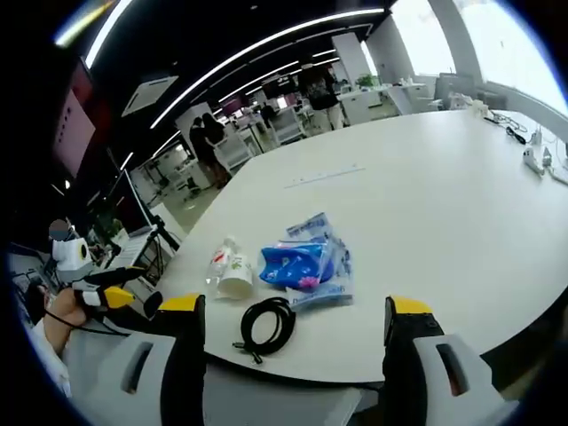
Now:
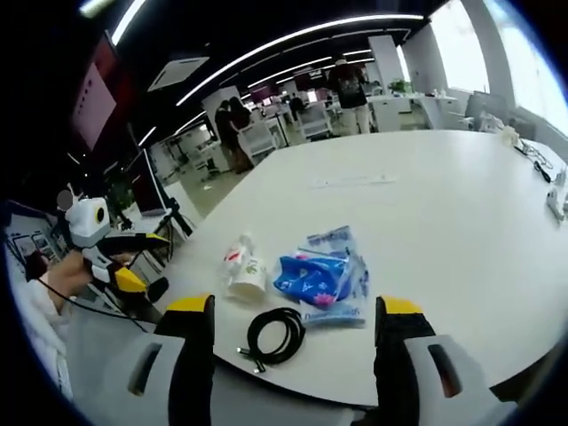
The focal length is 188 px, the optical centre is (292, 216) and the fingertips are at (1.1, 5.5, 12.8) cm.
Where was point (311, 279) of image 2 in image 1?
[293, 265]
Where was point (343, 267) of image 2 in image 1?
[322, 249]
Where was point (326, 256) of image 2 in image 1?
[306, 243]
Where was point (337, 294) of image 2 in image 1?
[320, 274]
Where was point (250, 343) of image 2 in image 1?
[244, 337]
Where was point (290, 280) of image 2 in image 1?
[275, 271]
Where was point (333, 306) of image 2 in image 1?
[318, 287]
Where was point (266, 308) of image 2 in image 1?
[255, 301]
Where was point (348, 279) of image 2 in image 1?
[329, 260]
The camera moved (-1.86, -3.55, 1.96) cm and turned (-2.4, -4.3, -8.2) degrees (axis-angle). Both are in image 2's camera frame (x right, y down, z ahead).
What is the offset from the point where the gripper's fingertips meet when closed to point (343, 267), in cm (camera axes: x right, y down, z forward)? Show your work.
Match in image 1: (322, 249)
Lens distortion: too large to triangulate
Depth ≈ 31.7 cm
Right of the camera ≈ 8.9 cm
Down from the camera ≈ 9.1 cm
From the fingertips = (right, down, depth) - fingertips = (8.9, 9.1, 31.7) - (1.1, 5.5, 12.8) = (7.8, 3.6, 18.9) cm
Between the fingers? no
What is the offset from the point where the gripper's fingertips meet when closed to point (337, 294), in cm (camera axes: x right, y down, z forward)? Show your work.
Match in image 1: (320, 274)
Lens distortion: too large to triangulate
Depth ≈ 28.8 cm
Right of the camera ≈ 7.5 cm
Down from the camera ≈ 13.0 cm
From the fingertips = (right, down, depth) - fingertips = (7.5, 13.0, 28.8) - (1.1, 5.5, 12.8) = (6.4, 7.5, 16.0) cm
Between the fingers? no
